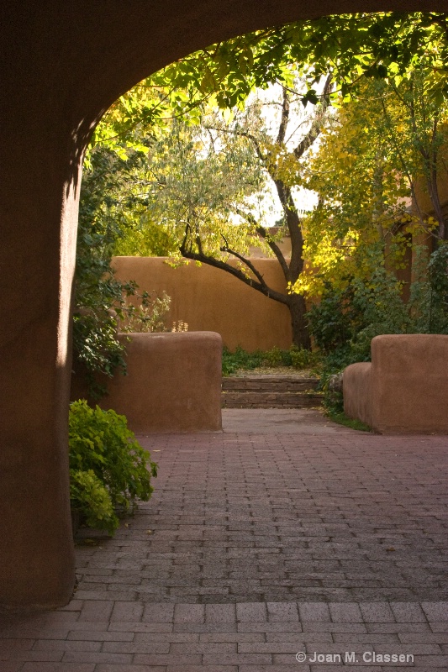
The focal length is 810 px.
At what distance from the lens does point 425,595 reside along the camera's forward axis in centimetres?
423

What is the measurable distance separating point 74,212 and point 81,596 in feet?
6.54

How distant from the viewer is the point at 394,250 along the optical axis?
1405 centimetres

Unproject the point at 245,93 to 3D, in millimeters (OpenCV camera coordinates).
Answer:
(182, -2019, 6770)

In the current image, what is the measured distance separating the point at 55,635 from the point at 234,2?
10.00ft

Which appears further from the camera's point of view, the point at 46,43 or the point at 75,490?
the point at 75,490

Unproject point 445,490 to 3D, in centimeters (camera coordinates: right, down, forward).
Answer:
(185, 129, 677)

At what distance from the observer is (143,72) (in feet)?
13.7

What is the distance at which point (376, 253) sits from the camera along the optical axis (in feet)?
42.2

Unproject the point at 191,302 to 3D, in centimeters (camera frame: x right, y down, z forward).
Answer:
(-82, -83, 2027)

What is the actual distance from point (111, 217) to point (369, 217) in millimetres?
5900

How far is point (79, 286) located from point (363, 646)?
6837 mm

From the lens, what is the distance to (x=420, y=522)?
5.73 meters

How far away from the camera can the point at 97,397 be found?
10562mm

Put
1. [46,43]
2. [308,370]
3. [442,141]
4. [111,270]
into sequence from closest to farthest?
[46,43] < [111,270] < [442,141] < [308,370]

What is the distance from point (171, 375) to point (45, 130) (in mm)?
7035

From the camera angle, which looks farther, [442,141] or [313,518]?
[442,141]

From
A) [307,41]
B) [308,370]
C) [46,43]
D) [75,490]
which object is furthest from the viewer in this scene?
[308,370]

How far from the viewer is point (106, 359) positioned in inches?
397

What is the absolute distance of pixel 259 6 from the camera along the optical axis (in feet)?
12.8

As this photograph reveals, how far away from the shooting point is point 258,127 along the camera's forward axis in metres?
17.1

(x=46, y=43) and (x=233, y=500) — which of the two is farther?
(x=233, y=500)

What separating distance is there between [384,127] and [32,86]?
10530 mm
